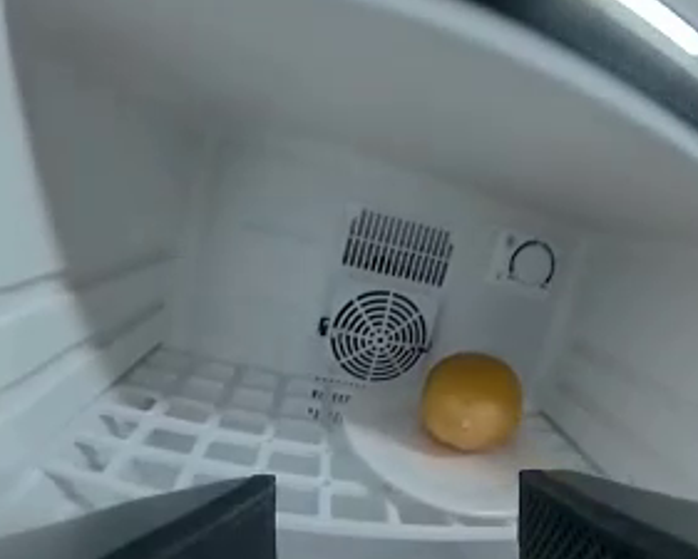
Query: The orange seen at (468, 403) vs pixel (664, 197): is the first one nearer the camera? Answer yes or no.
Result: No
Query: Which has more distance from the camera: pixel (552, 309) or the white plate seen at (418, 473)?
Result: Pixel (552, 309)
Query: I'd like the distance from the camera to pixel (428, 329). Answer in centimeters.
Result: Approximately 29.8 centimeters
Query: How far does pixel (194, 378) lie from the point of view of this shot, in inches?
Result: Approximately 10.0 inches
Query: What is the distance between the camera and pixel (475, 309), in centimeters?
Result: Approximately 30.2 centimeters
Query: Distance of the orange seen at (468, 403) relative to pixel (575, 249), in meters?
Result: Approximately 0.186 meters
